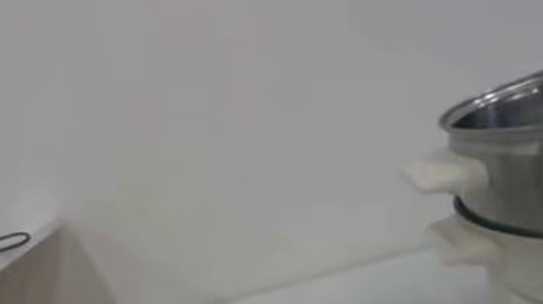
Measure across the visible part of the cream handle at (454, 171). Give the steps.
Physical size ≈ 6.6 cm
Edges: (402, 171), (487, 171)
Apparent size = 487 - 402 = 85 px
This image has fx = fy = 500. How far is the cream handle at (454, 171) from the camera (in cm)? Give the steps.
Distance from the camera = focal length × physical size / apparent size = 500 × 6.6 / 85 = 38.8 cm
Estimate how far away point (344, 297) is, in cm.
67.6
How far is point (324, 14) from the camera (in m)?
0.675
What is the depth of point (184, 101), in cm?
72.1
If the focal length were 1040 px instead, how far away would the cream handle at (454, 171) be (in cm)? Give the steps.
Distance from the camera = focal length × physical size / apparent size = 1040 × 6.6 / 85 = 80.8 cm
